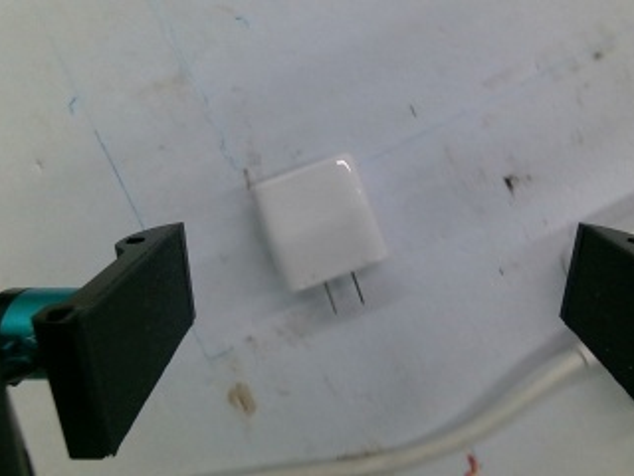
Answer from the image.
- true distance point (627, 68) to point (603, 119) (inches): 1.1
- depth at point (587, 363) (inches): 7.1
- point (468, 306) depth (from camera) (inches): 7.9
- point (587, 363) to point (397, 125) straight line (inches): 5.4
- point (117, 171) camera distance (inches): 8.4
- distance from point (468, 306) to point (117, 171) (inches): 7.1
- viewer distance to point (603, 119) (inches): 7.9
